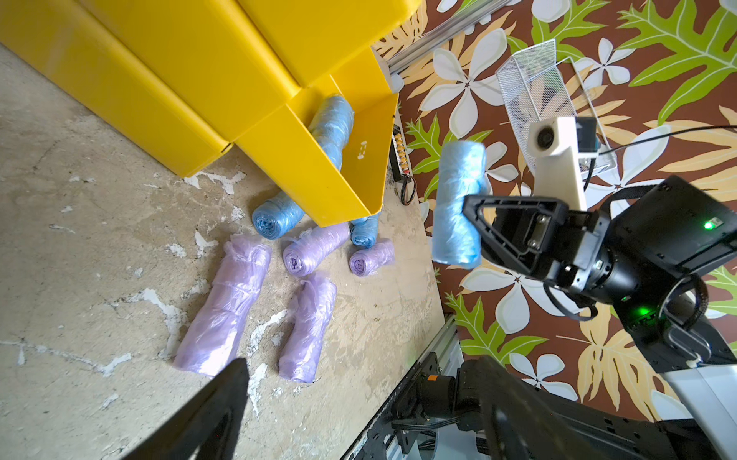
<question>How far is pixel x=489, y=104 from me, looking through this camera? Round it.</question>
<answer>69 cm.</answer>
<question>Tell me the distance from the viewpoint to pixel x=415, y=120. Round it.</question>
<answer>80 cm.</answer>
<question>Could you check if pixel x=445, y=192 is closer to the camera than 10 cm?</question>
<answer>No.</answer>
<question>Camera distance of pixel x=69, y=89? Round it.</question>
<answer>17 cm.</answer>
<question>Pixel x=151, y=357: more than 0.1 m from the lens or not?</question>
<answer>Yes.</answer>
